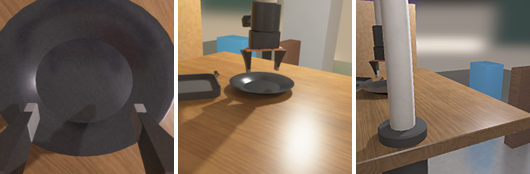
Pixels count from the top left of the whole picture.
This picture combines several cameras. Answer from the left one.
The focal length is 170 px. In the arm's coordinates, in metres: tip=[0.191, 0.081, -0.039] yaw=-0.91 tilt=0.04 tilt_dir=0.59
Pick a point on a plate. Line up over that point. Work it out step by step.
Plate: at (83, 70)
Where the gripper would land: (85, 84)
Offset right in the picture: about -0.001 m
Offset up in the picture: about 0.015 m
Picture right, in the arm's axes = (cos(yaw), sin(yaw)) = (cos(-0.91), sin(-0.91)) = (0.614, -0.790)
Picture up, in the arm's axes = (-sin(yaw), cos(yaw)) = (0.790, 0.614)
Move = offset right * picture right + offset up * picture up = -0.001 * (0.614, -0.790) + 0.015 * (0.790, 0.614) = (0.011, 0.010) m
Goal = tip + move = (0.191, 0.081) + (0.011, 0.010) = (0.202, 0.091) m
Length of the move = sqrt(0.011^2 + 0.010^2) = 0.015 m
Already lined up (within 0.02 m)? 0.015 < 0.02, so yes
